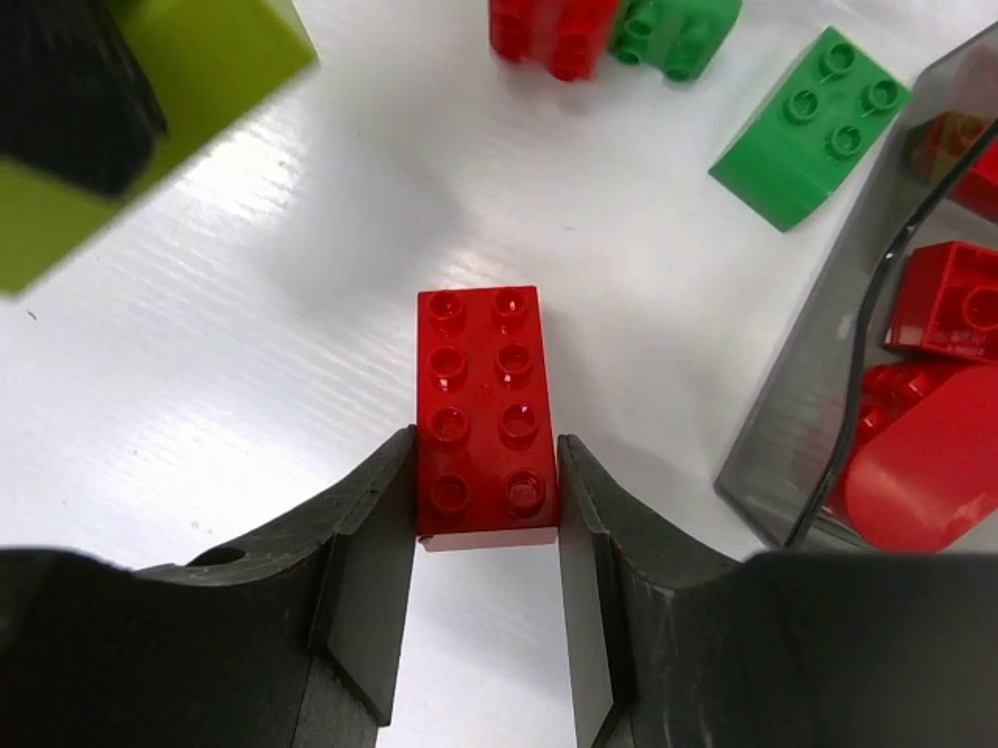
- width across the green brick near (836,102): 32 millimeters
